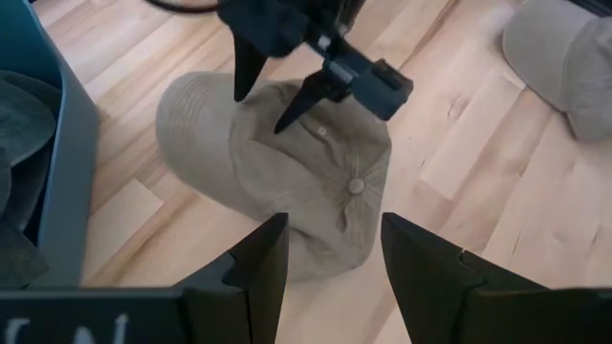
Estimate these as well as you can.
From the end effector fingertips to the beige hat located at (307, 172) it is 166mm.
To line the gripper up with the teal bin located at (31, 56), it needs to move 259mm to the left.
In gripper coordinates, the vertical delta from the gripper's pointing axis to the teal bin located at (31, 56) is 61mm up.
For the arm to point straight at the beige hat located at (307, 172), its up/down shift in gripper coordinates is 36mm down.
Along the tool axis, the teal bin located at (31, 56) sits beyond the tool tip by 196mm.
